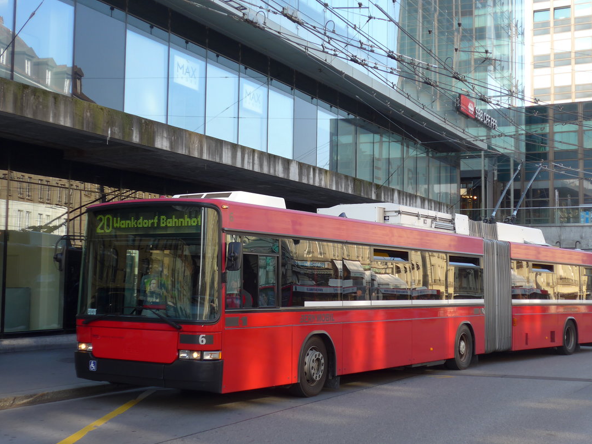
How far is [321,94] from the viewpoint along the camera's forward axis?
24.3m

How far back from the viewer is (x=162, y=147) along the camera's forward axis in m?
15.3

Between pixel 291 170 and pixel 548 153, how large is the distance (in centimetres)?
4073

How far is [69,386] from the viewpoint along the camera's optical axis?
35.4 feet

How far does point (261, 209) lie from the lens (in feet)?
32.8

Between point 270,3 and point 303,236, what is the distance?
11328mm

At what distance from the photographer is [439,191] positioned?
115 ft

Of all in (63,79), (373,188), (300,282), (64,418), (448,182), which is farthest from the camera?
(448,182)

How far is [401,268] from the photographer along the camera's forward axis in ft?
43.2

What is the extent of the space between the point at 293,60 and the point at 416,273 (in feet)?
33.5

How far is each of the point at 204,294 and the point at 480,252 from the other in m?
8.78

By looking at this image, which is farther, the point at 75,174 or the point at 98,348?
the point at 75,174

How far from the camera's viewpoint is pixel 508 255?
1710 centimetres

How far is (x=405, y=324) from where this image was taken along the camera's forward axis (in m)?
13.1

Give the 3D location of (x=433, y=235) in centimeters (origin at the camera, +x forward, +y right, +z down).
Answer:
(1438, 278, 27)

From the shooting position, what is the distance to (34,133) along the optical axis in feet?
46.7

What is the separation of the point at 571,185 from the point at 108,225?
1979 inches

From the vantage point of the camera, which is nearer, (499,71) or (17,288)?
(17,288)

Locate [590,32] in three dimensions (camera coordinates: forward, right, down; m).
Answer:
(70.87, 29.47, -18.95)

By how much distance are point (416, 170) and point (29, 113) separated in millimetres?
22323

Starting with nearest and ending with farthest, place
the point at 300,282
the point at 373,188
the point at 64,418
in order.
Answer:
the point at 64,418, the point at 300,282, the point at 373,188

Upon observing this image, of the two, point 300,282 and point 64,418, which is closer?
point 64,418

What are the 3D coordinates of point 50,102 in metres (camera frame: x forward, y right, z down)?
(12.96, -4.47, -2.18)
